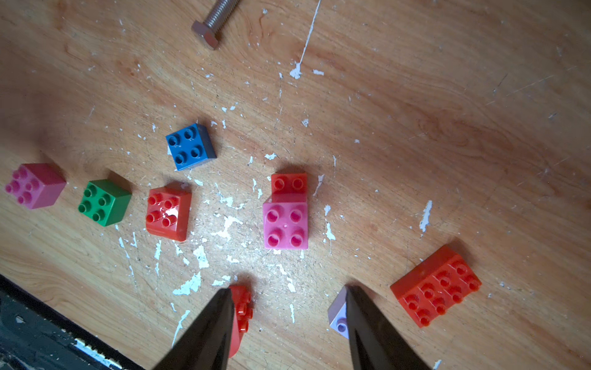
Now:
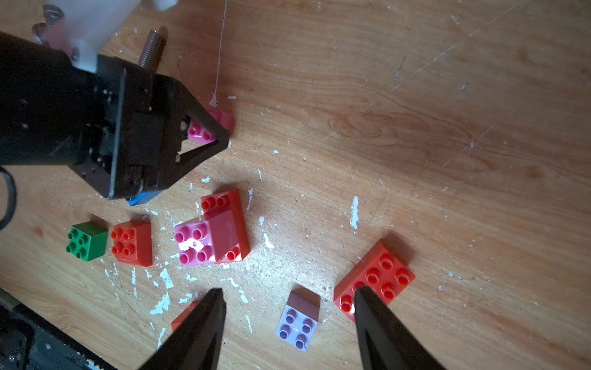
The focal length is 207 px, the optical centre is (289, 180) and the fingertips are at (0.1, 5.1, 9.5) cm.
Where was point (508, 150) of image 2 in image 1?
[575, 181]
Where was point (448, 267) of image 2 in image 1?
[501, 277]
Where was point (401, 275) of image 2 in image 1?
[471, 281]
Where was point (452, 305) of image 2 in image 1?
[496, 311]
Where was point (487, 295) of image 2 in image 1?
[528, 306]
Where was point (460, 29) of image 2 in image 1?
[561, 62]
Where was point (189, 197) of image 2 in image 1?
[247, 172]
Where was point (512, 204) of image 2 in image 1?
[566, 229]
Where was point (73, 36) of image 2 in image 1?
out of view
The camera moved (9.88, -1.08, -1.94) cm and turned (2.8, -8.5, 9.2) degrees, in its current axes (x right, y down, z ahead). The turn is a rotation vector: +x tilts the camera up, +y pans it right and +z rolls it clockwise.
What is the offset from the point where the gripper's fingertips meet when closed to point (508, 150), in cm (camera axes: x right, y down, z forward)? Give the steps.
Same point in image 1: (575, 181)
Lens distortion: small
Corrected for the turn = (575, 181) rotated by (-2.8, 8.5, -9.2) degrees = (682, 132)
Parallax in x = 682 − 508 = 174 px
Pixels from centre = 682 − 289 = 393 px
Depth = (focal length × move right − pixels from centre × move ahead) / parallax = (207 × 9.88 − 393 × (-1.94)) / 174 = (2045.16 − (-762.42)) / 174 = 2807.58 / 174 = 16.1 cm
Right of the camera = (x − centre x) × depth / focal length = (508 − 289) × 16.1 / 207 = 17.0 cm
Down from the camera = (y − centre y) × depth / focal length = (150 − 180) × 16.1 / 207 = -2.3 cm
From the fingertips = (right, down, depth) − fingertips = (17.0, -2.3, 16.1) − (0.1, 5.1, 9.5) = (16.9, -7.4, 6.6) cm
If I closed now, would that point be between the fingertips? no
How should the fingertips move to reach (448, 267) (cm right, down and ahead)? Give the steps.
Same point in image 1: (501, 277)
Lens distortion: small
Corrected for the turn = (501, 277) rotated by (-2.8, 8.5, -9.2) degrees = (601, 265)
Parallax in x = 601 − 448 = 153 px
Pixels from centre = 601 − 289 = 312 px
Depth = (focal length × move right − pixels from centre × move ahead) / parallax = (207 × 9.88 − 312 × (-1.94)) / 153 = (2045.16 − (-605.28)) / 153 = 2650.44 / 153 = 17.3 cm
Right of the camera ≈ 13.3 cm
Down from the camera ≈ 6.8 cm
From the fingertips = (right, down, depth) − fingertips = (13.3, 6.8, 17.3) − (0.1, 5.1, 9.5) = (13.2, 1.7, 7.8) cm
If I closed now, would that point be between the fingertips? no
